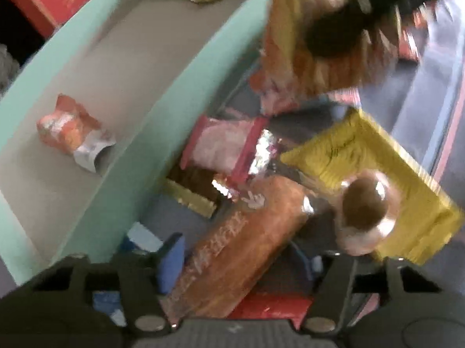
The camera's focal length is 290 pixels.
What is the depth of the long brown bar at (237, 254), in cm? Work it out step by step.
Physical span ≈ 3.4 cm
Edge pixels: (209, 231), (262, 274)
Span in pixels = √((262 - 209)² + (274 - 231)²) = 68 px
Distance = focal length · physical span / span in pixels = 290 · 3.4 / 68 = 14.5 cm
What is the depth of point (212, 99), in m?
0.223
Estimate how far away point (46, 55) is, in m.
0.284
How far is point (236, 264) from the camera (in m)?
0.132
